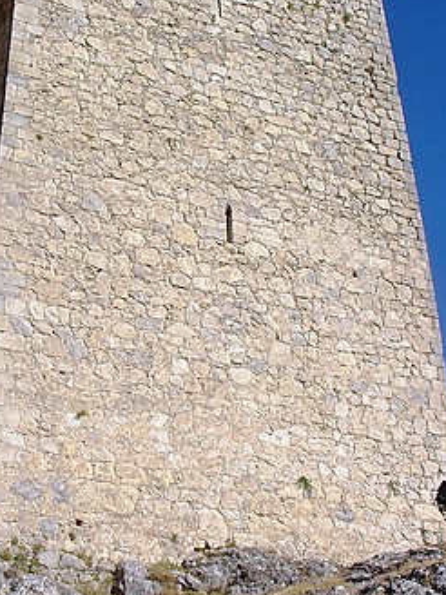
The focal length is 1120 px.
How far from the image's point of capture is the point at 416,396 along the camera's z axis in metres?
14.2

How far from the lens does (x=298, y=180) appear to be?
14.7 meters

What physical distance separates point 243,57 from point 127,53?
1.78 metres

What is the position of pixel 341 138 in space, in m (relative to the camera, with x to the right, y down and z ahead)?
(1.61, -2.16, 15.39)

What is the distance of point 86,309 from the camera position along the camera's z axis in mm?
12426

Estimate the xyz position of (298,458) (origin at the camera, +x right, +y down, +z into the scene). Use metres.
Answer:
(0.86, 1.84, 13.06)

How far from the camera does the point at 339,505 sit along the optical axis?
42.9ft

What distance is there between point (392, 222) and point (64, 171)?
4.71m

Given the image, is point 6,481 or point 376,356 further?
point 376,356

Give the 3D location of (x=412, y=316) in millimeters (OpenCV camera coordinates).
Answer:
(2439, 243, 14713)

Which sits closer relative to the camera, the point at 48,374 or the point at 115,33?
the point at 48,374

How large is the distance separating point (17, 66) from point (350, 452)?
6.07 meters

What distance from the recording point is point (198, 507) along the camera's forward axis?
39.9ft

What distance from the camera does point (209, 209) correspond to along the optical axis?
13802 millimetres

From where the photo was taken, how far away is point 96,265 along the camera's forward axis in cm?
1273

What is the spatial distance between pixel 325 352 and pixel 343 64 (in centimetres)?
457

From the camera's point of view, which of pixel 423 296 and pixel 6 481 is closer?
pixel 6 481

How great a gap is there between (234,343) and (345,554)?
2.67 meters

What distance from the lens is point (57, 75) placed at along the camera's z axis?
13.5 m

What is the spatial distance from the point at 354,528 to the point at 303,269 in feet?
10.6

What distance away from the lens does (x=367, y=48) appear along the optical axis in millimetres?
16388
